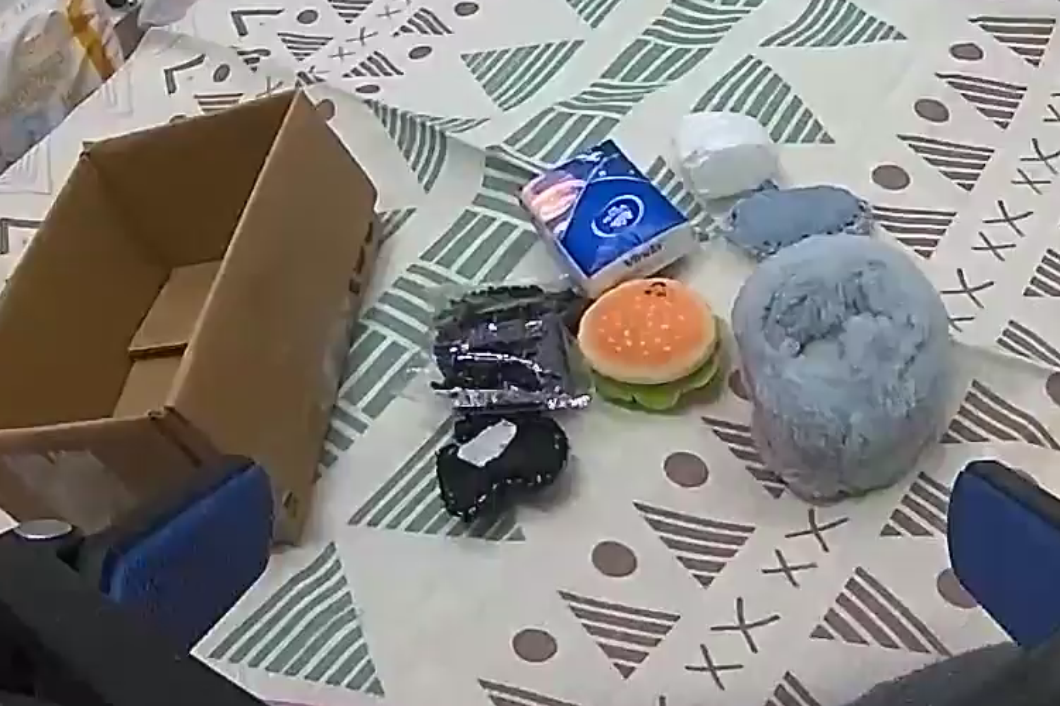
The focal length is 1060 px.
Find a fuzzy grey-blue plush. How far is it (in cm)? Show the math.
Location: (839, 322)
Edge pixels: (821, 237), (874, 488)
Span in pixels = √((874 - 821)² + (488 - 237)²) = 257 px
Real span ≈ 9.4 cm
Distance = focal length · real span / span in pixels = 1060 · 9.4 / 257 = 38.8 cm
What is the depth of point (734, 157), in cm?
47.2
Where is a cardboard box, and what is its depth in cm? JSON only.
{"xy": [93, 391], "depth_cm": 50.0}
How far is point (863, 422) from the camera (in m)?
0.34
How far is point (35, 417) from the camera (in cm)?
45.7
